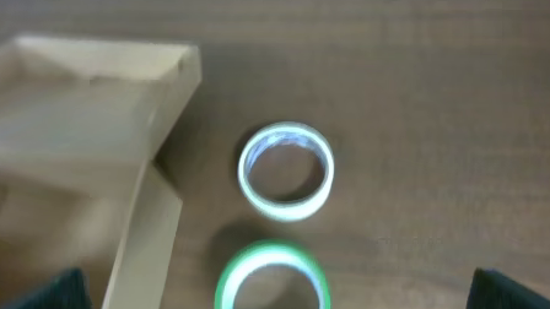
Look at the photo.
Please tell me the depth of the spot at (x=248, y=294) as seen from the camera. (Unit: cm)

35.8 cm

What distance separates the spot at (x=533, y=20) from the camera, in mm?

464 mm

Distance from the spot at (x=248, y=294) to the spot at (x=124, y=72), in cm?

25.4 cm

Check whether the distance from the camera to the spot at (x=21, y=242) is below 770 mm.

Yep

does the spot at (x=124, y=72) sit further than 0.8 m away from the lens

Nope

